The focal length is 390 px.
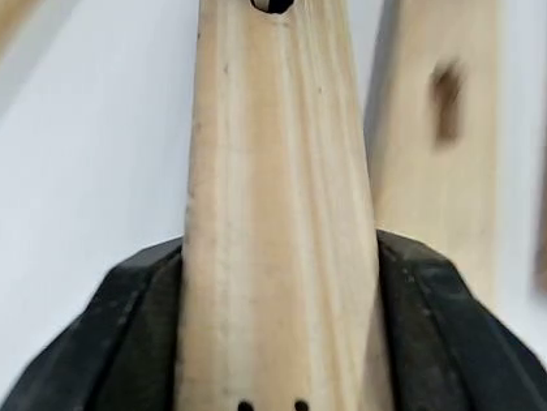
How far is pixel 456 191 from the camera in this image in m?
0.112

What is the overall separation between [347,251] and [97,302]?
0.049 metres

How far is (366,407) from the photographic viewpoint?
73 millimetres

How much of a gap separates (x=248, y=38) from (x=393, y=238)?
61mm

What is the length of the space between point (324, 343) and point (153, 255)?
0.129 feet

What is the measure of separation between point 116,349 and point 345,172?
2.30 inches

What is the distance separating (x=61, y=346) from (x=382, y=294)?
0.059 metres

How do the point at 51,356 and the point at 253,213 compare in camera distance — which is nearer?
the point at 51,356

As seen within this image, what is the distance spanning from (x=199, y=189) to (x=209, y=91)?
0.026 metres

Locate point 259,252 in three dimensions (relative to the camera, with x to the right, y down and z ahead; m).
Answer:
(-0.003, 0.010, 0.083)

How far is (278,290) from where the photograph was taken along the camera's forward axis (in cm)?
8.0

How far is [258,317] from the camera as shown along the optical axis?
0.257ft

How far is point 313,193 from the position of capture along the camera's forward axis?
8.8 centimetres

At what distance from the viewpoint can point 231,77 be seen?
0.098 m

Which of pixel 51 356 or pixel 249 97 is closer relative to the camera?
pixel 51 356

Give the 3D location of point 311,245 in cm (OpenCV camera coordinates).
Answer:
(0.8, 0.9, 8.4)

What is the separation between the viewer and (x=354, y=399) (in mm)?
73

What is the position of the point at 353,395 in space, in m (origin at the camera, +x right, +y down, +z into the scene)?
(0.015, 0.035, 0.073)

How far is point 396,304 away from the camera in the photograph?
0.077m

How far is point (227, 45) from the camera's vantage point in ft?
0.329
